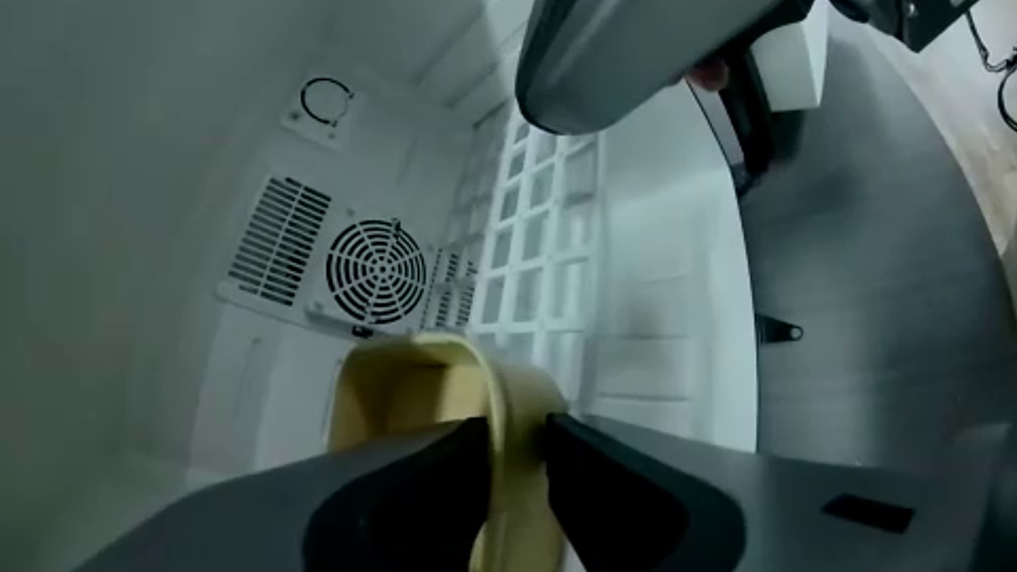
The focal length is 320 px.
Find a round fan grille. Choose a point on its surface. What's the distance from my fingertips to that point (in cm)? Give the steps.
Where the fingertips would meet: pixel (530, 414), depth ≈ 11.0 cm
Round fan grille: pixel (373, 274), depth ≈ 23.1 cm
Ahead = object depth − fingertip depth = 23.1 − 11.0 = 12.1 cm
Right of the fingertips ≈ -11.0 cm
Down from the fingertips ≈ -4.8 cm
Straight-line distance = √(ahead² + right² + down²) = √(12.1² + (-11.0)² + (-4.8)²) = 17.0 cm
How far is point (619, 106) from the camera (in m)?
0.07
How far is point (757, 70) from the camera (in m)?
0.22
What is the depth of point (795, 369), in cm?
23.9
